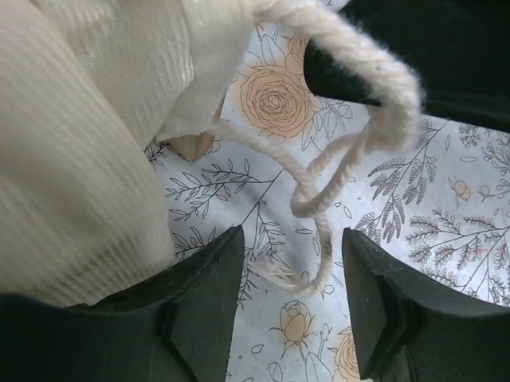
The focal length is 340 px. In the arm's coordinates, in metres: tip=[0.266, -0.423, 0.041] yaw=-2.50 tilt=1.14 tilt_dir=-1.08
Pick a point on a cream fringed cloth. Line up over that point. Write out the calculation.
Cream fringed cloth: pixel (76, 67)
Where the gripper would land: (277, 243)
Error right in the image ≈ -0.061 m
Error up in the image ≈ 0.009 m
Image right, in the arm's axes = (cos(yaw), sin(yaw)) = (cos(-2.50), sin(-2.50)) = (-0.801, -0.598)
Image up, in the arm's axes = (-sin(yaw), cos(yaw)) = (0.598, -0.801)
Move = error right · image right + error up · image up = -0.061 · (-0.801, -0.598) + 0.009 · (0.598, -0.801) = (0.054, 0.029) m
Goal = tip + move = (0.266, -0.423) + (0.054, 0.029) = (0.320, -0.394) m
Distance to move = √(0.054² + 0.029²) = 0.061 m
Lined up already (within 0.02 m)? 0.061 ≥ 0.02, so no
